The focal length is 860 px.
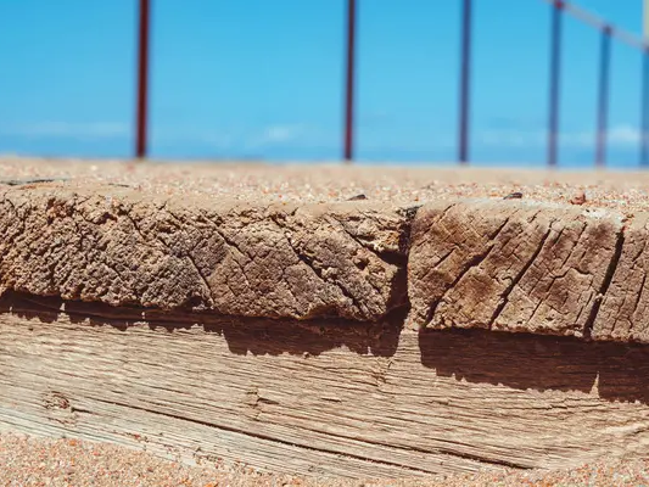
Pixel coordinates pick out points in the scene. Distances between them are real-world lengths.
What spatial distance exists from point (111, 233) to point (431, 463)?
4.23 ft

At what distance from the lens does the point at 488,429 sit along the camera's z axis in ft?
8.47

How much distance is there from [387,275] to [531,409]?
581mm

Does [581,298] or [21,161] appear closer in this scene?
[581,298]

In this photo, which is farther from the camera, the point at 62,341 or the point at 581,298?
the point at 62,341

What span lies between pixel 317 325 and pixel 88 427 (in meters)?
0.98

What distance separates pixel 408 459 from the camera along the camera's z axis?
2672 mm

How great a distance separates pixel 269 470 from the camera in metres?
2.81

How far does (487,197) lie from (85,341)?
59.3 inches

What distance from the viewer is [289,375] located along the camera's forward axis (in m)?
2.77

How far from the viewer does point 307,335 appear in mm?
2745

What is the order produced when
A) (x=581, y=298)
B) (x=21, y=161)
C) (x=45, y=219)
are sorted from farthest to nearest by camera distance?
(x=21, y=161) → (x=45, y=219) → (x=581, y=298)

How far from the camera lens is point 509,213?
2431 millimetres

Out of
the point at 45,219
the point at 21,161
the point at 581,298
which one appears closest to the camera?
the point at 581,298

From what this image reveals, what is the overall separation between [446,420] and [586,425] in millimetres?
411

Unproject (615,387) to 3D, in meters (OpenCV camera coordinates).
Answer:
(0.84, 0.42, 2.46)

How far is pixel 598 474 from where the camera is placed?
242cm

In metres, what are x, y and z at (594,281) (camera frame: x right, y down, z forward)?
(0.74, 0.11, 2.35)

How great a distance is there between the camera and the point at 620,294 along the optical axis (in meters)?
2.34

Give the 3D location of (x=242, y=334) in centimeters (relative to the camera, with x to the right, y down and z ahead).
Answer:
(-27, 30, 283)

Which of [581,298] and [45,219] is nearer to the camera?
[581,298]

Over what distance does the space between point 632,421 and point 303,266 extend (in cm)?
106

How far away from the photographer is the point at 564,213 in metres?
2.40
